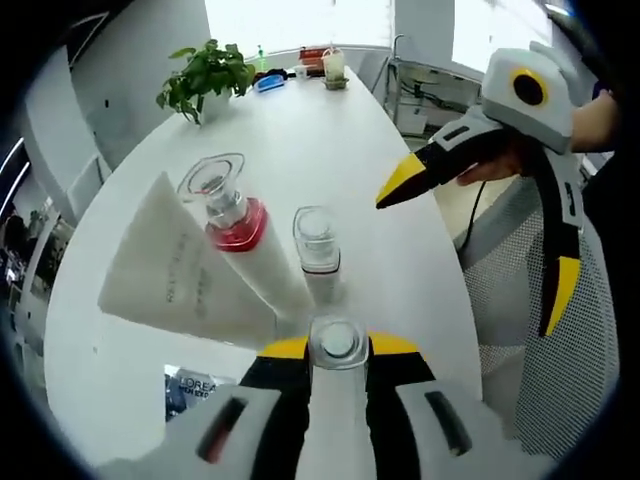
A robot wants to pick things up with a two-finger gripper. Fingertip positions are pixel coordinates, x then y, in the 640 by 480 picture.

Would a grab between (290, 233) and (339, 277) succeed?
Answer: No

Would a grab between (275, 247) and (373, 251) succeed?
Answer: No

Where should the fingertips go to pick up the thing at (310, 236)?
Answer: [[297, 279], [337, 228]]

